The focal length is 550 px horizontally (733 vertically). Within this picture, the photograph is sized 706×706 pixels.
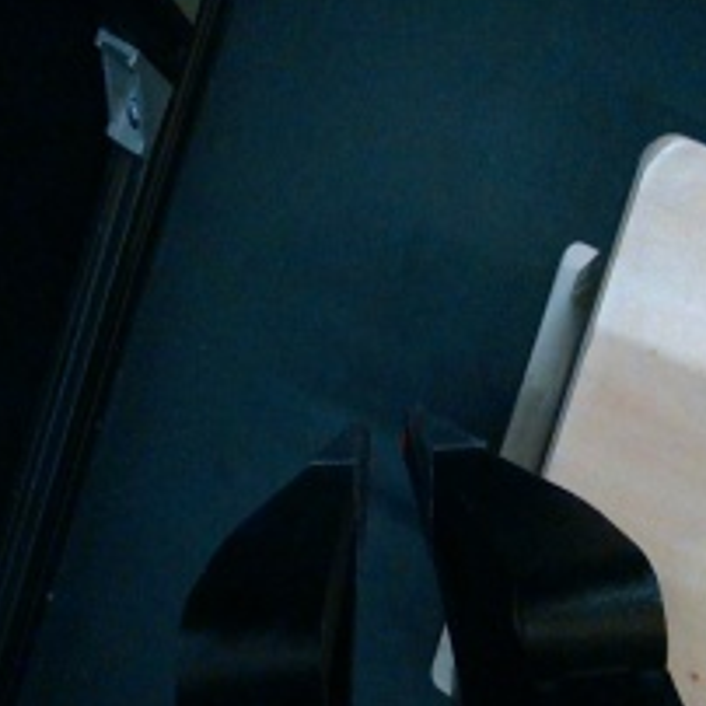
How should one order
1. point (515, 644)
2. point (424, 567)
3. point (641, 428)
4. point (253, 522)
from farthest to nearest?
1. point (424, 567)
2. point (641, 428)
3. point (253, 522)
4. point (515, 644)

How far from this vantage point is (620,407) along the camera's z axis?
0.395 ft

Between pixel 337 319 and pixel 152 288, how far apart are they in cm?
9.3

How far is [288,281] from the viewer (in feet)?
0.83

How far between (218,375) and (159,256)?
0.05 m

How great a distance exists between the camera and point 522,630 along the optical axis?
7.1 cm

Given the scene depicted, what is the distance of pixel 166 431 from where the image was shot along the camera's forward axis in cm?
26.6

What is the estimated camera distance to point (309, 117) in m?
0.25

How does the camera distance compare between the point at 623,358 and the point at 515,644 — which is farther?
the point at 623,358

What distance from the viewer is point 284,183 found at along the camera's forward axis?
25.5 centimetres

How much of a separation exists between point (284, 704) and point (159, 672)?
227mm

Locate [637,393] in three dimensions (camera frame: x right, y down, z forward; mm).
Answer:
(64, 7, 120)

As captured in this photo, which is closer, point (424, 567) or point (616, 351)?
point (616, 351)

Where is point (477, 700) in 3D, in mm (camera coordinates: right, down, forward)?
(23, 49, 101)

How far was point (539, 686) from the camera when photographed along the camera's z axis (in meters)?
0.07

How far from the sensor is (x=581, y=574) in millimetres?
72

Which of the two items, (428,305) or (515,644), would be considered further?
(428,305)

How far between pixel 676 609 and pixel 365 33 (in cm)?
21.2

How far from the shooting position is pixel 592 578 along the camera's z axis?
0.235ft

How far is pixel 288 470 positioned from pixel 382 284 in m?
0.08

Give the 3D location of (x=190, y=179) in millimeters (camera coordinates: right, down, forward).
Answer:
(-78, -62, 265)

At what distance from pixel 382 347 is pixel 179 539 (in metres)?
0.12

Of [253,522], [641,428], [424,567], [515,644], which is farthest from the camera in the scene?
[424,567]
